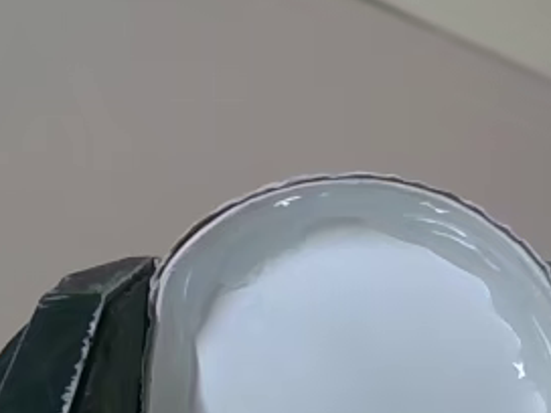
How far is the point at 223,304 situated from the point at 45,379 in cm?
2.8

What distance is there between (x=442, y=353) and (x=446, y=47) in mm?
196

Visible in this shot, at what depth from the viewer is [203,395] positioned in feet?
0.28

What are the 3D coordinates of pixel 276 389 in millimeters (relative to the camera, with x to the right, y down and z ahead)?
(0, 20, 85)

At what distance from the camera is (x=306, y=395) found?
8.4 centimetres

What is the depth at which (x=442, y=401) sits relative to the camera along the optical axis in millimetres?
83

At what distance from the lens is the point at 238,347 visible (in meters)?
0.09

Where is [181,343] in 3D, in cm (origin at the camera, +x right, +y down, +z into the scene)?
(-1.0, 1.5, 8.8)

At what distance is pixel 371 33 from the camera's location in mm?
271

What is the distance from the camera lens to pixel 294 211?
3.78 inches

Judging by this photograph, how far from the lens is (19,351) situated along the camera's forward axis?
0.232ft

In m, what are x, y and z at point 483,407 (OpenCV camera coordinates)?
(0.022, 0.021, 0.082)

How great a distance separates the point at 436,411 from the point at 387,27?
209 mm

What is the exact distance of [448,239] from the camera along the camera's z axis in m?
0.09

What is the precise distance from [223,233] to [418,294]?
0.077 feet

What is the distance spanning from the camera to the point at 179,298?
0.09 meters
